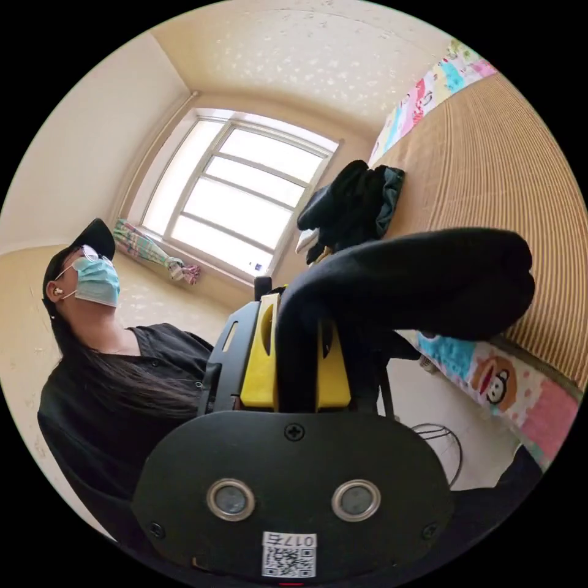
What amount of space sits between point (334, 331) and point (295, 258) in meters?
1.56

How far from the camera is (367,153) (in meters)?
1.22

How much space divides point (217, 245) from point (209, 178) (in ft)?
2.60

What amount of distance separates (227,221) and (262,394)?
74.13 inches

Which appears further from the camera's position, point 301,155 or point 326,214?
point 301,155

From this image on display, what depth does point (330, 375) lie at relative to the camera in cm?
6.7

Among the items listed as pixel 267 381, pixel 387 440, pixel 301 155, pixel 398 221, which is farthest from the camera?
pixel 301 155

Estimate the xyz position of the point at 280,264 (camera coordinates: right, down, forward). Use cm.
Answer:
(-14.2, -35.0, 160.5)

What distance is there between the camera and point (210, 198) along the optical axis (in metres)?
1.54

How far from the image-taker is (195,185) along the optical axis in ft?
4.95

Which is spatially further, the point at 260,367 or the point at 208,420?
the point at 260,367

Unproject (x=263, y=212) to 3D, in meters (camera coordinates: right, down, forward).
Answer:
(-0.324, -0.879, 1.556)

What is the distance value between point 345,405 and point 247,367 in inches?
1.72

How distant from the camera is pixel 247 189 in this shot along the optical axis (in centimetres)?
149.1

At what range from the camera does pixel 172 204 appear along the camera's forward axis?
1.56 meters

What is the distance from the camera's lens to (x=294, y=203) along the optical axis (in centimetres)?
153.0

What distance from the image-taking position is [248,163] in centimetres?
143.6

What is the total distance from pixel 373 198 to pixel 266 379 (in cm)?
57.1

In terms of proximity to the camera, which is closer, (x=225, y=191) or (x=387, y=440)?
(x=387, y=440)

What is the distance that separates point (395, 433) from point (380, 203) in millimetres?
581

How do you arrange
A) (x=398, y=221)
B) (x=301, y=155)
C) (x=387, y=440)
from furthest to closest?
(x=301, y=155) > (x=398, y=221) > (x=387, y=440)

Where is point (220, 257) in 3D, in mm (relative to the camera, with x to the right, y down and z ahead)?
(-788, -454, 1661)

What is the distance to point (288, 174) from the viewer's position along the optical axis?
145.6 centimetres
